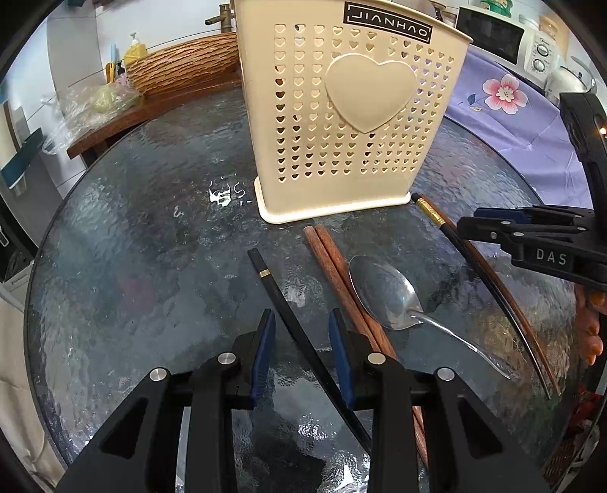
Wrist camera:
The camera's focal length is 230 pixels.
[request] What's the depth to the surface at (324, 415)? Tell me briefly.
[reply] 101 millimeters.
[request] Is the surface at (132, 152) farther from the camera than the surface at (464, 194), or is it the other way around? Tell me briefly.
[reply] The surface at (132, 152) sits farther back.
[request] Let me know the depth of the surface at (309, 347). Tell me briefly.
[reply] It's 123 millimeters away.
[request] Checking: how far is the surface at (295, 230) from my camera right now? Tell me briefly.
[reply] Roughly 171 millimeters.
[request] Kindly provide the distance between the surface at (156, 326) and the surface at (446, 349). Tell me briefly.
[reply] I'd say 188 millimeters.
